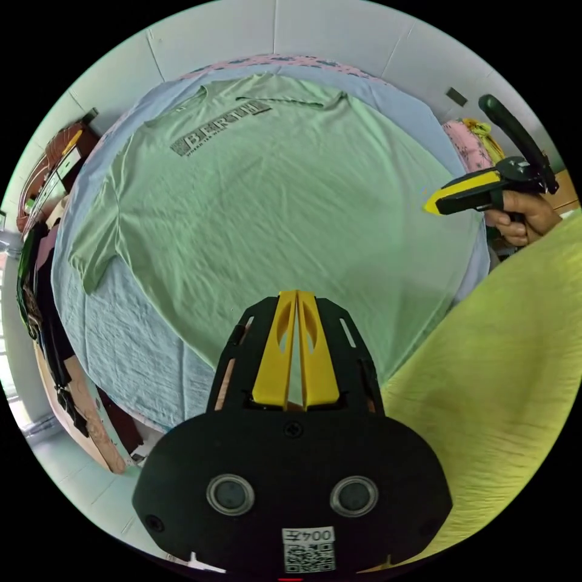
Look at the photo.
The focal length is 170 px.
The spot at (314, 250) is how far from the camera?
9.2 in
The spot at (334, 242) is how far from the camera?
9.3 in
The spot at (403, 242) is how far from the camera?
9.5 in
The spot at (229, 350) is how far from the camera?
3.0 in
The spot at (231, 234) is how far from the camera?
9.0 in
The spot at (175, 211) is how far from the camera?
8.9 in
